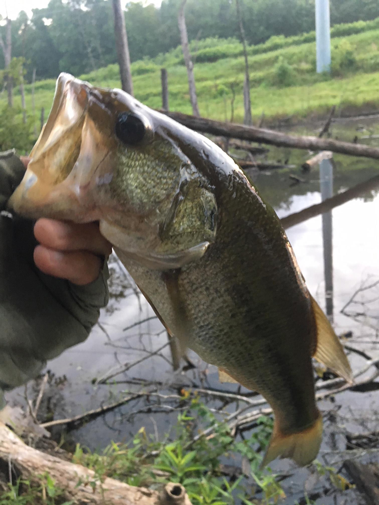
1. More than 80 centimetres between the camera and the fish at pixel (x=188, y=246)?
no
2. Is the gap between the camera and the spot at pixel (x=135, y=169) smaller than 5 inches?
no
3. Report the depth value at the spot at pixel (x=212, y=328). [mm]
It's about 360 millimetres away.
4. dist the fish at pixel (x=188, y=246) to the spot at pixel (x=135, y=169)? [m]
Roughly 0.067 metres in a straight line.
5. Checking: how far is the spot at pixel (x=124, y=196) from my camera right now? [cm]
Estimated at 32.5 centimetres.
